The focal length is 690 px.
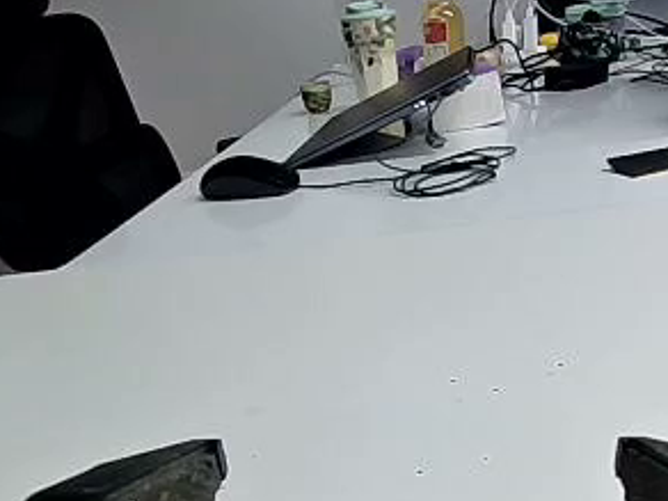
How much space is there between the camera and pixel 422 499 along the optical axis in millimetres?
240

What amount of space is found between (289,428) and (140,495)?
9.25 inches

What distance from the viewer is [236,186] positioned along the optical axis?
2.416 ft

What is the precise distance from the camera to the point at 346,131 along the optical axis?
2.728 ft

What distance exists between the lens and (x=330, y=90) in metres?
1.16

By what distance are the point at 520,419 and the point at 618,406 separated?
0.04 metres

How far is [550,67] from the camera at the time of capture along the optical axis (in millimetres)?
1124

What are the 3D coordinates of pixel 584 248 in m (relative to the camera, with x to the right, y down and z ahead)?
(0.165, -0.002, 0.455)

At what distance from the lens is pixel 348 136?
819mm

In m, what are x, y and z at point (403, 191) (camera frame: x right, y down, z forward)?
(0.066, -0.053, 0.669)

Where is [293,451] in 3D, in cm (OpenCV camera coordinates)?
(-1.8, 8.4, 28.6)

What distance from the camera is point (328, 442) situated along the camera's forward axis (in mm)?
287

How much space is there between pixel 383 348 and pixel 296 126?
76.2cm

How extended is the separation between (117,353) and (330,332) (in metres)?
0.13

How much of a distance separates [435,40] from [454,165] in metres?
0.42

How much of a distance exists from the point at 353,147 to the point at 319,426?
60.0 centimetres

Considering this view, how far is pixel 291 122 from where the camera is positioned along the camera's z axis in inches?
43.97

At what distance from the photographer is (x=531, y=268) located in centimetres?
43.5
